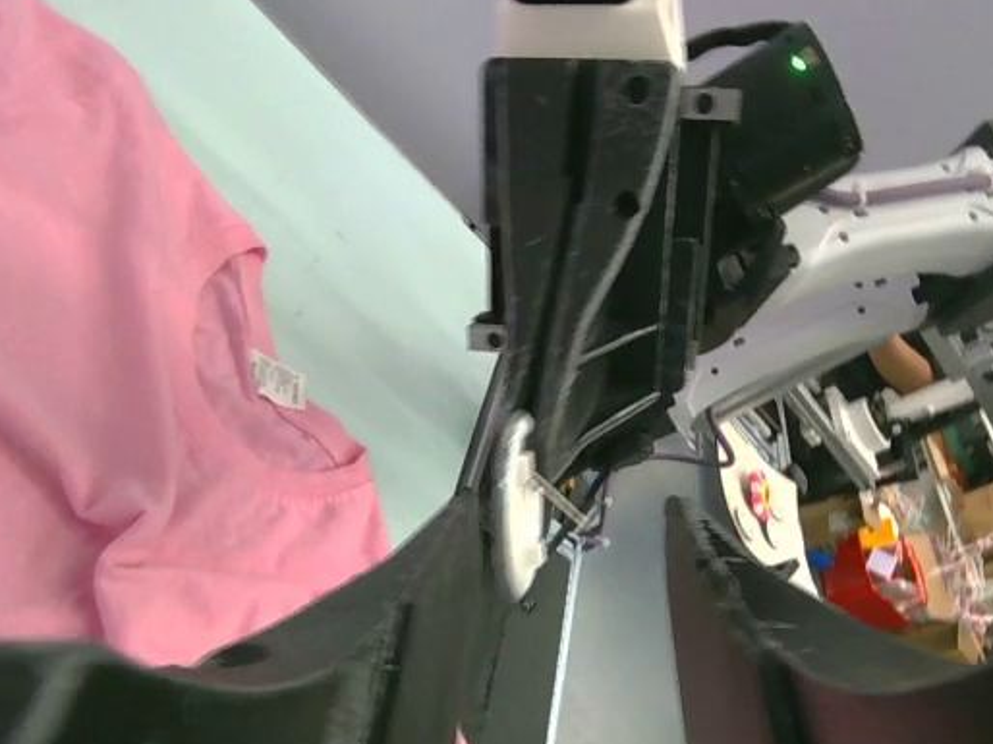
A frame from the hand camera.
How much reach is still needed along the approach axis to get level with the brooch at (x=516, y=505)? In cm, please.
Answer: Roughly 2 cm
